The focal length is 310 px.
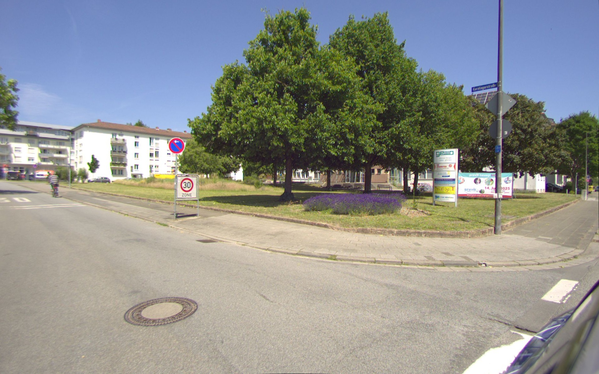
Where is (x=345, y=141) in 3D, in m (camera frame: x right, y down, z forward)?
(2.49, -2.03, 15.46)

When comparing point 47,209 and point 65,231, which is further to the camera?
point 47,209

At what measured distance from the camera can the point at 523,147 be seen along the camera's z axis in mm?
27302

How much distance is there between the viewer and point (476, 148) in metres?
29.0

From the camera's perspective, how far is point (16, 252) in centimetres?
625

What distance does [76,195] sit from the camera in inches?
1036

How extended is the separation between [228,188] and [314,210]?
22012 mm

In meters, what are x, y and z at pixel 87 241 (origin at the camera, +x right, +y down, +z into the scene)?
(-4.93, 1.33, 7.34)

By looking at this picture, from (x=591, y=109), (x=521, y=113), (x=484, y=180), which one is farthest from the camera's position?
(x=591, y=109)

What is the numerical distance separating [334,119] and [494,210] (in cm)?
819

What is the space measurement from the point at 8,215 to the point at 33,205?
515 cm

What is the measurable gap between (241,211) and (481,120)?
2417cm

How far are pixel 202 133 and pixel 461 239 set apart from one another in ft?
39.6

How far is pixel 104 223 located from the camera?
34.3ft

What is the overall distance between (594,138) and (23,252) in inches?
2520

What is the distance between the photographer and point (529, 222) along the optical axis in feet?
37.9

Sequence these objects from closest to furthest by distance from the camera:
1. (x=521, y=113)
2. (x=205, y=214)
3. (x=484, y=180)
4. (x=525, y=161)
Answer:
(x=205, y=214) < (x=484, y=180) < (x=521, y=113) < (x=525, y=161)

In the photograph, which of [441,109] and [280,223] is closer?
[280,223]

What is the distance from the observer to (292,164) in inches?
746

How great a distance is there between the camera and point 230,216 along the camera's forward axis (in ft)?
40.2

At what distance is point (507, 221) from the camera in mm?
10503

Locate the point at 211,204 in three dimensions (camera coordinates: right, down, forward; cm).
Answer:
(-407, 99, 1510)

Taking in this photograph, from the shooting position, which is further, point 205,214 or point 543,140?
point 543,140
